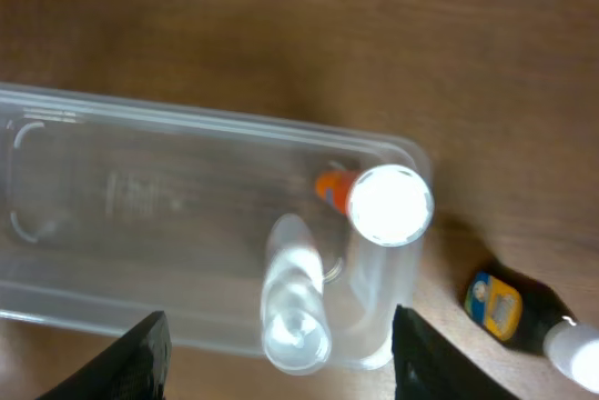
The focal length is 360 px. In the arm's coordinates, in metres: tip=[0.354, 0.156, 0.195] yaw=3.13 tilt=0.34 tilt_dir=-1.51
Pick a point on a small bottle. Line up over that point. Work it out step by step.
Small bottle: at (513, 305)
Where the gripper would land: (274, 219)
Error right in the picture ≈ 0.162 m
Error up in the picture ≈ -0.048 m
Picture right, in the arm's axes = (cos(yaw), sin(yaw)) = (cos(3.13), sin(3.13)) = (-1.000, 0.012)
Picture up, in the arm's axes = (-sin(yaw), cos(yaw)) = (-0.012, -1.000)
Move = error right * picture right + error up * picture up = 0.162 * (-1.000, 0.012) + (-0.048) * (-0.012, -1.000) = (-0.161, 0.050) m
New position = tip + move = (0.354, 0.156) + (-0.161, 0.050) = (0.193, 0.206) m
Length of the move = sqrt((-0.161)^2 + 0.050^2) = 0.169 m
Lined up before moving (within 0.02 m)? 0.169 >= 0.02, so no
